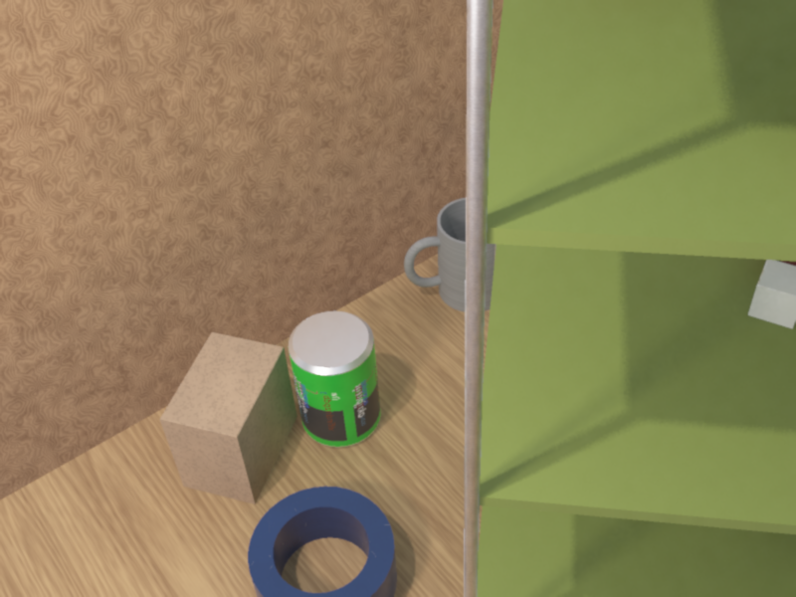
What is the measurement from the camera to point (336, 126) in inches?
43.34

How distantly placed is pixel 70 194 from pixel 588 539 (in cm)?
57.4

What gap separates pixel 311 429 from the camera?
881 mm

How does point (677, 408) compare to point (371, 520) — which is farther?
point (371, 520)

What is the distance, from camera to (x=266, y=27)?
3.167 ft

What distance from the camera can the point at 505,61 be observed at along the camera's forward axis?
527mm

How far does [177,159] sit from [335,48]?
0.21 m

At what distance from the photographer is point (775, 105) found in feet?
1.60

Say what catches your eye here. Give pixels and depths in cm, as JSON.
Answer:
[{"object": "can", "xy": [335, 377], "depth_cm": 81.6}, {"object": "box", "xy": [231, 417], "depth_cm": 79.5}]

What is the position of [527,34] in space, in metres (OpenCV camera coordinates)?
(0.073, -0.148, 0.545)

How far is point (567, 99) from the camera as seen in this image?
498 mm

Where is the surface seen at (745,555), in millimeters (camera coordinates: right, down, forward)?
(281, 208, 785)

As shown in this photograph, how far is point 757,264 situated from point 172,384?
71.6cm

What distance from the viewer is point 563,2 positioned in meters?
0.57

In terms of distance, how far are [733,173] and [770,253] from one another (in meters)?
0.05

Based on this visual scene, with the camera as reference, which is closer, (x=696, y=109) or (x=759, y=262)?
(x=696, y=109)

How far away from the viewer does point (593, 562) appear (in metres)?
0.79

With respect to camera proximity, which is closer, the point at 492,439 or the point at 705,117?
the point at 705,117
